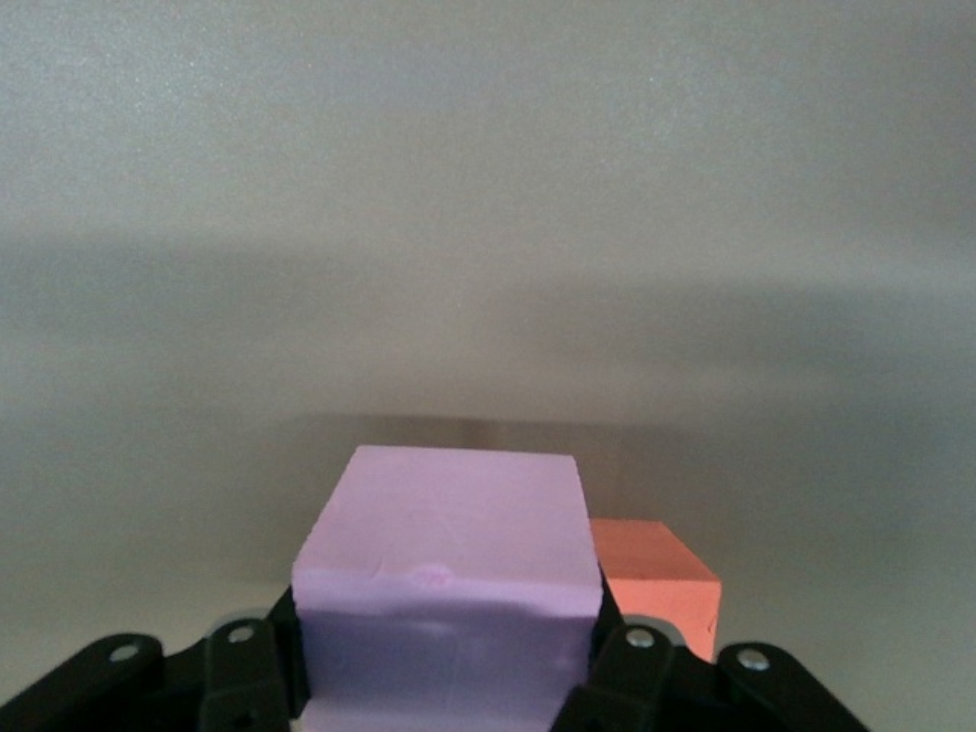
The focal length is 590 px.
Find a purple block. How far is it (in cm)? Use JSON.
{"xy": [446, 578], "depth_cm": 11.5}
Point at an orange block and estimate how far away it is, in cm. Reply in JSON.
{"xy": [659, 580], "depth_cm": 18.3}
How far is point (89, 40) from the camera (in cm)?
18.0
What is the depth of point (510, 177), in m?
0.20
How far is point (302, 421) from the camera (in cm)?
22.0
